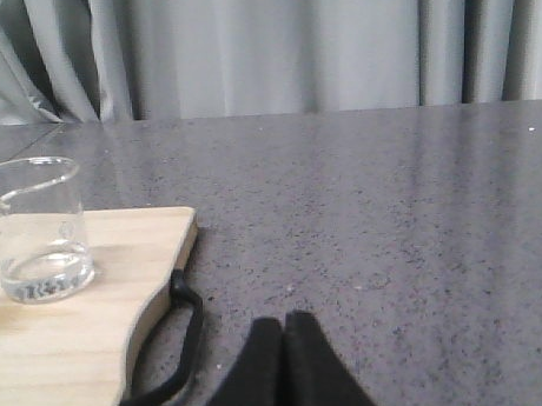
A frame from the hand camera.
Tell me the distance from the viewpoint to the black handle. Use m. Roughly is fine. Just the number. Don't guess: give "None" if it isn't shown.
0.27
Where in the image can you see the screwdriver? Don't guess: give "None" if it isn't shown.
None
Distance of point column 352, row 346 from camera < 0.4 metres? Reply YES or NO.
YES
